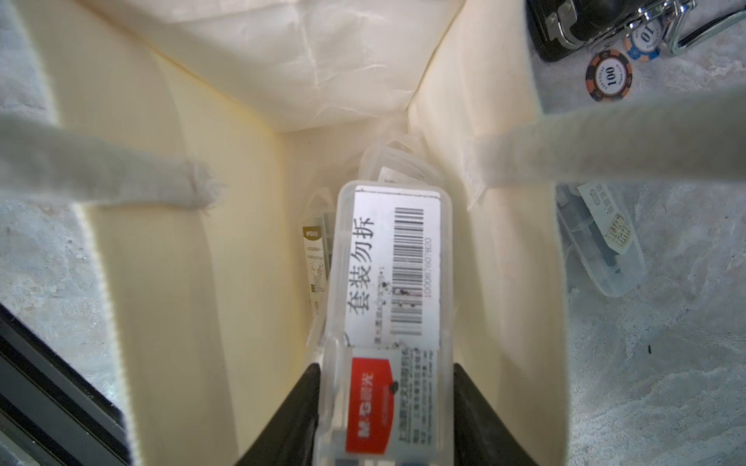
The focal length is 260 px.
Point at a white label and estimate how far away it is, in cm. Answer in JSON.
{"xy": [392, 296], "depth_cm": 7.6}
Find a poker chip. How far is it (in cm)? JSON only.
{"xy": [610, 68], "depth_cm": 22.1}
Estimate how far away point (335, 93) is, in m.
0.129
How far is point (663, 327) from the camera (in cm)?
24.8
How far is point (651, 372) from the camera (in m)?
0.250
